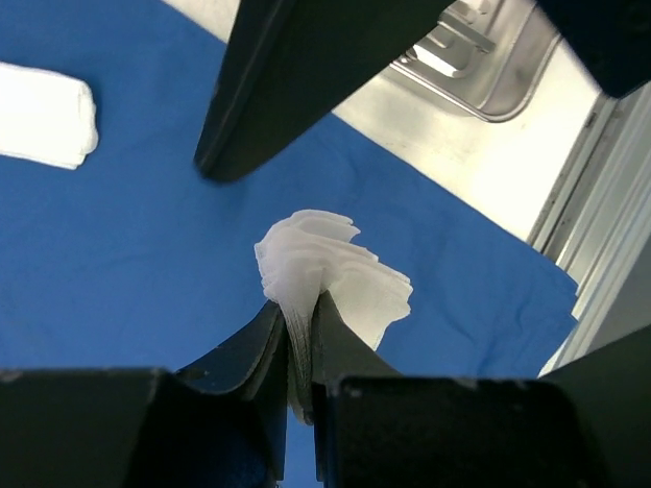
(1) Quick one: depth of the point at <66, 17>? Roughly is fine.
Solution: Somewhere near 26 cm.
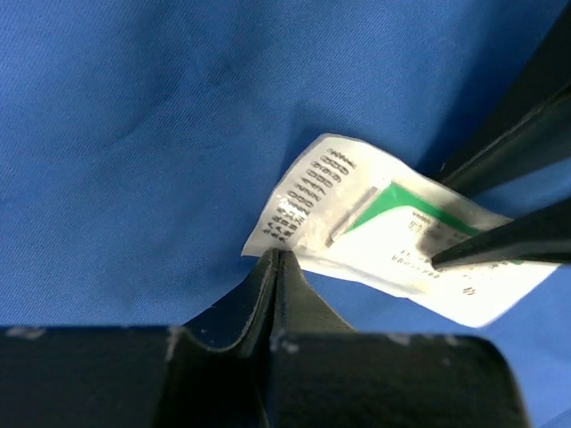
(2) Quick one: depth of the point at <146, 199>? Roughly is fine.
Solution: Somewhere near 12 cm.
